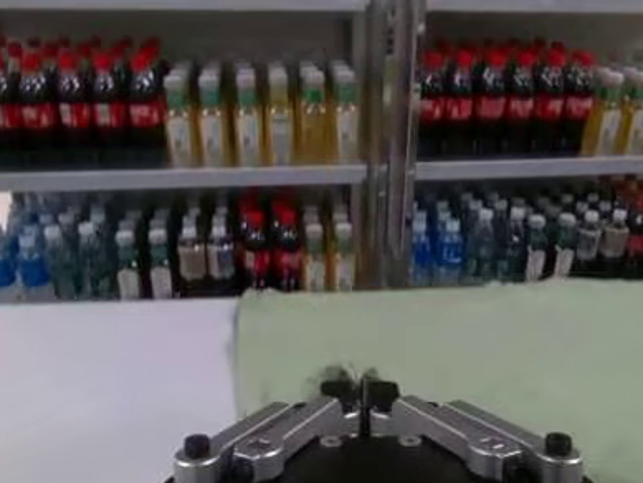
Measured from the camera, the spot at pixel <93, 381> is 0.42m away.
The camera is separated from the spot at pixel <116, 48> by 1.23m.
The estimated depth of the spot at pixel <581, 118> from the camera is 1.26m.
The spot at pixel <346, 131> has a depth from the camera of 1.20m.
